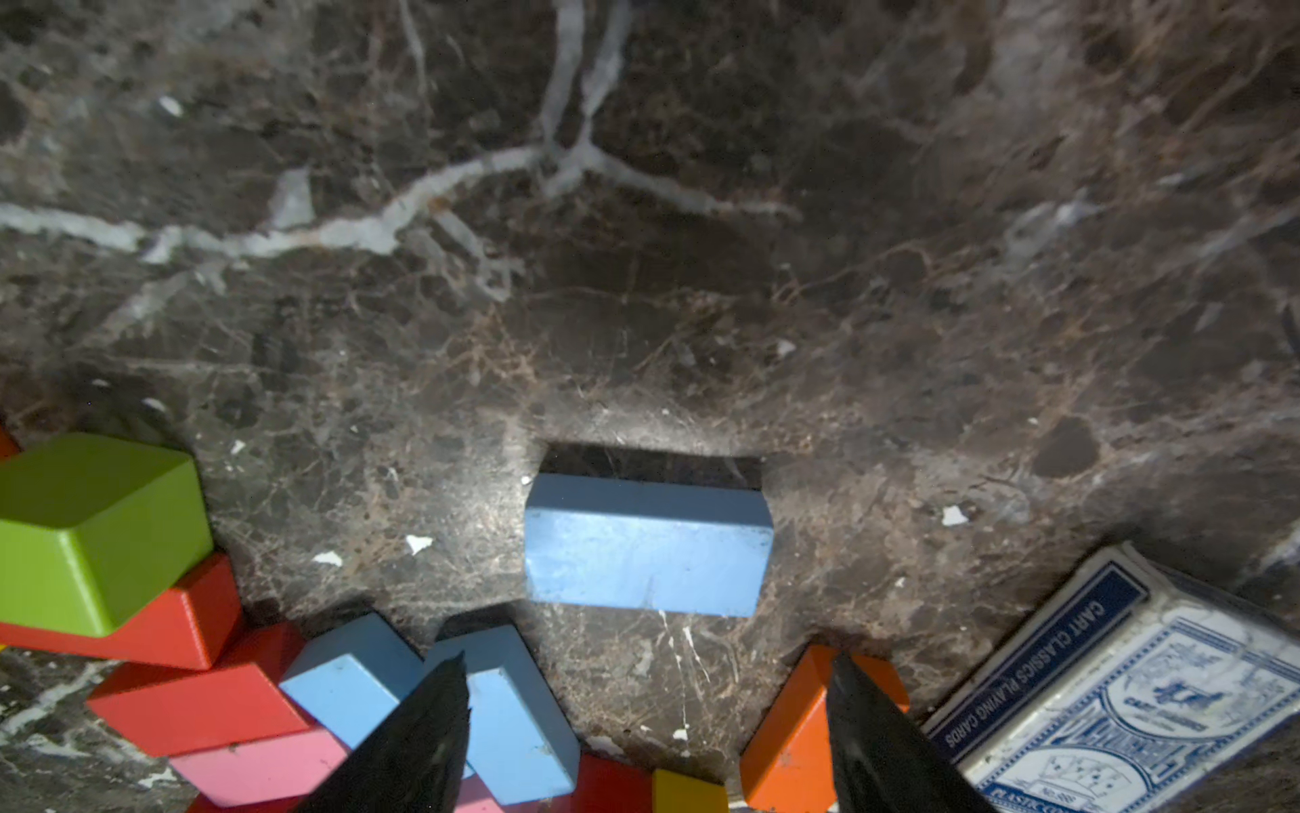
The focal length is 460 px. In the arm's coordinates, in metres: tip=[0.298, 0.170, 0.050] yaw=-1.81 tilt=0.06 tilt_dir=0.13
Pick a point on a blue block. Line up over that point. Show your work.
Blue block: pixel (643, 546)
Where the gripper would land: (648, 590)
Gap right in the image: about -0.001 m
Gap up in the image: about 0.013 m
Image right, in the arm's axes = (cos(yaw), sin(yaw)) = (cos(-1.81), sin(-1.81)) = (-0.237, -0.972)
Image up, in the arm's axes = (-sin(yaw), cos(yaw)) = (0.972, -0.237)
Move = gap right * image right + gap up * image up = -0.001 * (-0.237, -0.972) + 0.013 * (0.972, -0.237) = (0.013, -0.002) m
New position = tip + move = (0.298, 0.170) + (0.013, -0.002) = (0.311, 0.168) m
Length of the move = sqrt(0.013^2 + (-0.002)^2) = 0.013 m
Lined up to begin with (within 0.02 m)? 0.013 < 0.02, so yes
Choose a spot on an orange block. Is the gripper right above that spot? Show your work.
Orange block: pixel (787, 780)
Where the gripper would land: (648, 590)
Gap right in the image: about 0.047 m
Gap up in the image: about -0.077 m
Image right, in the arm's axes = (cos(yaw), sin(yaw)) = (cos(-1.81), sin(-1.81)) = (-0.237, -0.972)
Image up, in the arm's axes = (-sin(yaw), cos(yaw)) = (0.972, -0.237)
Move = gap right * image right + gap up * image up = 0.047 * (-0.237, -0.972) + (-0.077) * (0.972, -0.237) = (-0.086, -0.027) m
New position = tip + move = (0.298, 0.170) + (-0.086, -0.027) = (0.212, 0.143) m
Length of the move = sqrt((-0.086)^2 + (-0.027)^2) = 0.090 m
Lined up (within 0.02 m)? 0.090 >= 0.02, so no
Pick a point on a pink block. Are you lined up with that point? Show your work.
Pink block: pixel (282, 766)
Where the gripper would land: (648, 590)
Gap right in the image: about -0.120 m
Gap up in the image: about -0.074 m
Image right, in the arm's axes = (cos(yaw), sin(yaw)) = (cos(-1.81), sin(-1.81)) = (-0.237, -0.972)
Image up, in the arm's axes = (-sin(yaw), cos(yaw)) = (0.972, -0.237)
Move = gap right * image right + gap up * image up = -0.120 * (-0.237, -0.972) + (-0.074) * (0.972, -0.237) = (-0.043, 0.134) m
New position = tip + move = (0.298, 0.170) + (-0.043, 0.134) = (0.255, 0.304) m
Length of the move = sqrt((-0.043)^2 + 0.134^2) = 0.141 m
Lined up (within 0.02 m)? 0.141 >= 0.02, so no
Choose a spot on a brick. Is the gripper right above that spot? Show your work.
Brick: pixel (173, 709)
Where the gripper would land: (648, 590)
Gap right in the image: about -0.144 m
Gap up in the image: about -0.046 m
Image right, in the arm's axes = (cos(yaw), sin(yaw)) = (cos(-1.81), sin(-1.81)) = (-0.237, -0.972)
Image up, in the arm's axes = (-sin(yaw), cos(yaw)) = (0.972, -0.237)
Move = gap right * image right + gap up * image up = -0.144 * (-0.237, -0.972) + (-0.046) * (0.972, -0.237) = (-0.011, 0.151) m
New position = tip + move = (0.298, 0.170) + (-0.011, 0.151) = (0.287, 0.321) m
Length of the move = sqrt((-0.011)^2 + 0.151^2) = 0.151 m
Lined up (within 0.02 m)? 0.151 >= 0.02, so no
